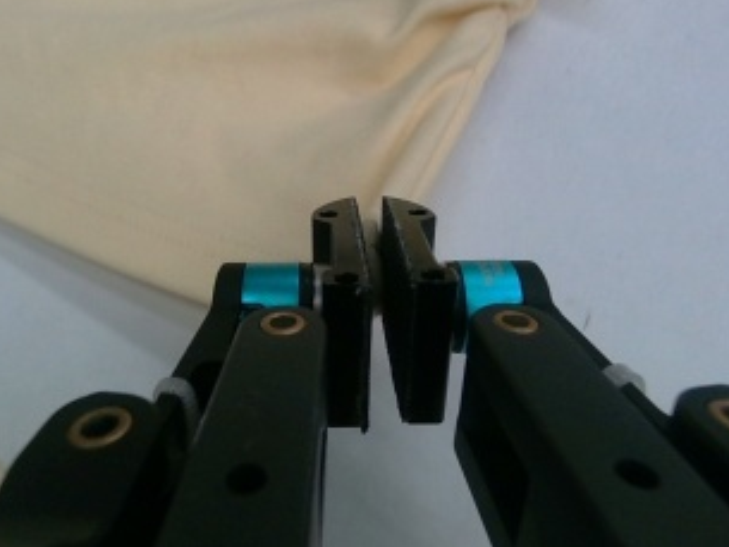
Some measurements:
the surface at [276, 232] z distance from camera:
14 cm.
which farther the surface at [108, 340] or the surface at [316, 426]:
The surface at [108, 340].
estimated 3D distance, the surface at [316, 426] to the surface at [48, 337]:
10 cm.
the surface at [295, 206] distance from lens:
14 cm.
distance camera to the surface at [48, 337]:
12 cm.
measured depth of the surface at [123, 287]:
13 cm.
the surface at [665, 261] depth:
14 cm.
